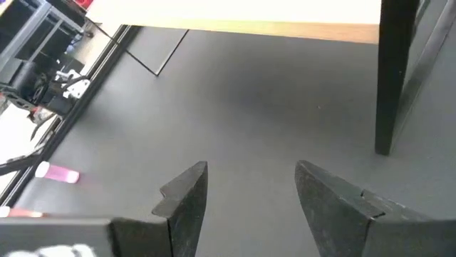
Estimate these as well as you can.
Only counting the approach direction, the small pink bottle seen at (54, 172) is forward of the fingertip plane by 26.3cm.
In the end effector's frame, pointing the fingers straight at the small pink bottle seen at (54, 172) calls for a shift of 32.7cm left and 16.1cm down.
